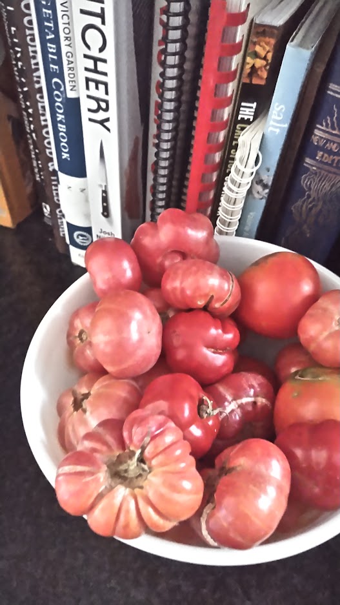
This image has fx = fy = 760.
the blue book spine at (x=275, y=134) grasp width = 2.1 centimetres
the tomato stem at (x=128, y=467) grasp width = 2.6 centimetres
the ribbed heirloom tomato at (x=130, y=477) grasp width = 9.9 centimetres
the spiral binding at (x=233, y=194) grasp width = 2.2 centimetres
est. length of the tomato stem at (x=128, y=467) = 4.6 centimetres
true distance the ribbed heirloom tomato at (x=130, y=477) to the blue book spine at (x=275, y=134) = 32.6 centimetres
